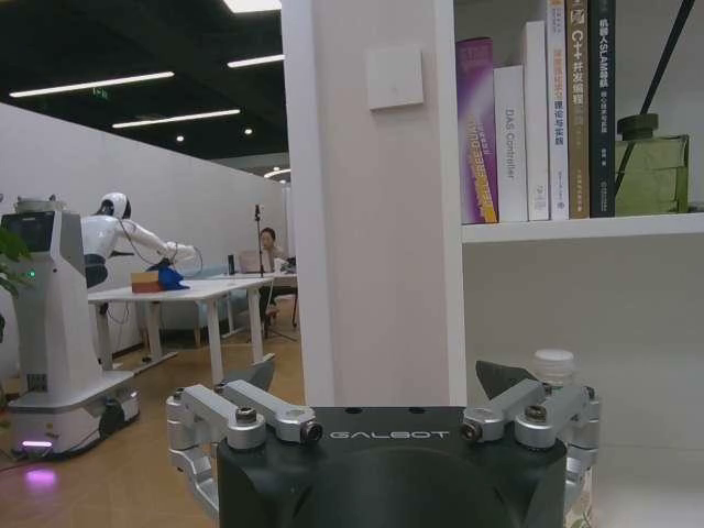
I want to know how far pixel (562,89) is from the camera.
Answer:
About 45.4 cm.
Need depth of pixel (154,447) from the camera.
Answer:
It's roughly 227.2 cm from the lens.
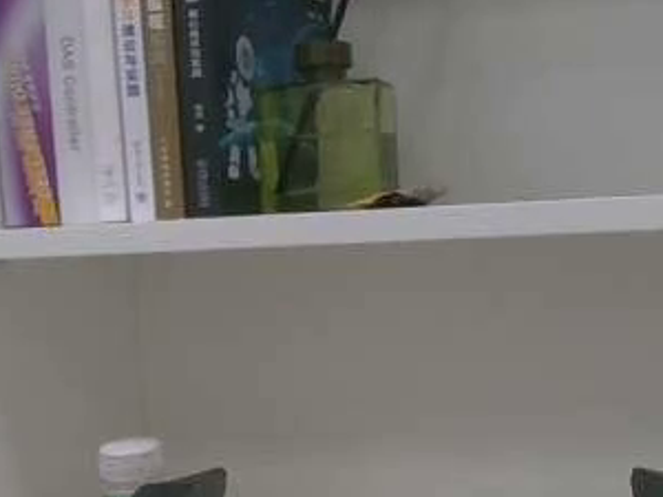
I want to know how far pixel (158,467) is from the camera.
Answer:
About 56.0 cm.
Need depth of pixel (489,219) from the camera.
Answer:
It's roughly 46.4 cm from the lens.
